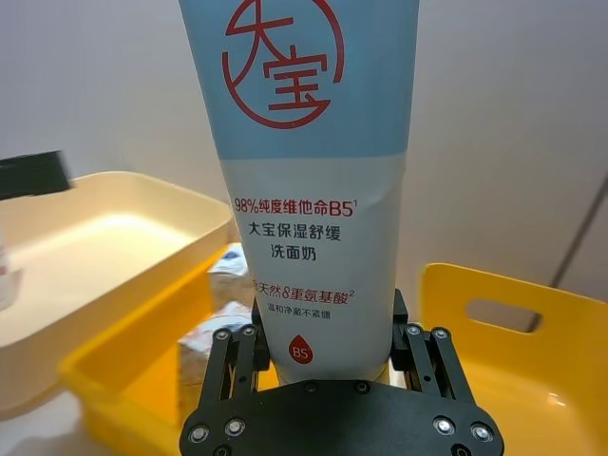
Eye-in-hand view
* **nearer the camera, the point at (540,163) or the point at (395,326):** the point at (395,326)
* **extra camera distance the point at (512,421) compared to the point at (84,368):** 3.6 inches
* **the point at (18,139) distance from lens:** 27.6 inches
